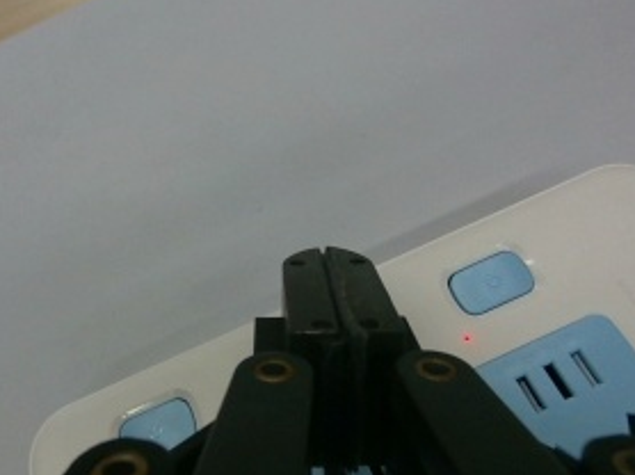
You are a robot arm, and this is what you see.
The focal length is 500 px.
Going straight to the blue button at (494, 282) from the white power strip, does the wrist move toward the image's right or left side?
left
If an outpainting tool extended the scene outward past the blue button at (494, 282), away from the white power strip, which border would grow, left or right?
left
